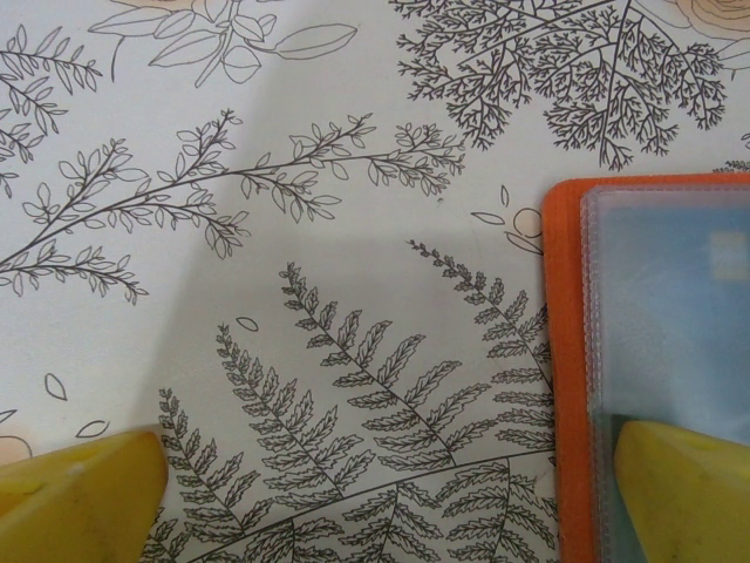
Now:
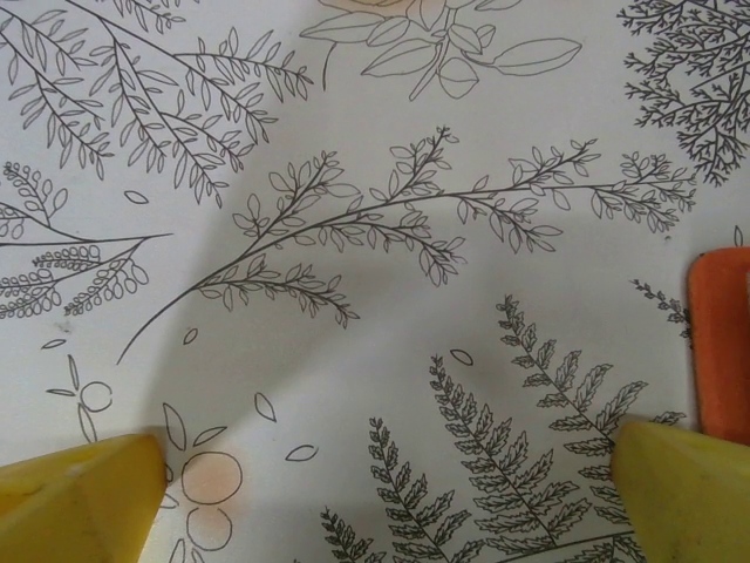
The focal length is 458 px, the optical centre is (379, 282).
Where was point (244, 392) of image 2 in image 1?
[34, 374]
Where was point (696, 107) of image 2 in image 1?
[463, 80]
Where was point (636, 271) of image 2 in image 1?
[412, 232]
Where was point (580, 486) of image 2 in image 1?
[364, 438]
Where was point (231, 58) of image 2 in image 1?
[20, 54]
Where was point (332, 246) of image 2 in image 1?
[121, 228]
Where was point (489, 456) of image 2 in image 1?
[276, 417]
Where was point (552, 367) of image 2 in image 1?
[334, 327]
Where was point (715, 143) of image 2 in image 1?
[481, 112]
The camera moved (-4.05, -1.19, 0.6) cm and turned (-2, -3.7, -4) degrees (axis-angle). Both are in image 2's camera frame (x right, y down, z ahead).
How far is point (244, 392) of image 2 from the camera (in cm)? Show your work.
Match in image 1: (34, 374)
Lens distortion: small
Corrected for the turn = (34, 374) rotated by (2, 3.7, 4) degrees = (75, 332)
Shift in x = 75 - 244 = -169 px
Pixels from centre = 75 - 379 = -304 px
Depth = (focal length * move right - pixels from centre * move ahead) / shift = (458 * (-4.05) - (-304) * 0.6) / (-169) = (-1854.9 - (-182.4)) / (-169) = -1672.5 / (-169) = 9.9 cm
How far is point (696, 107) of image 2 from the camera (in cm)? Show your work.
Match in image 1: (463, 80)
Lens distortion: small
Corrected for the turn = (463, 80) rotated by (2, 3.7, 4) degrees = (511, 65)
Shift in x = 511 - 696 = -185 px
Pixels from centre = 511 - 379 = 132 px
Depth = (focal length * move right - pixels from centre * move ahead) / shift = (458 * (-4.05) - 132 * 0.6) / (-185) = (-1854.9 - 79.2) / (-185) = -1934.1 / (-185) = 10.5 cm
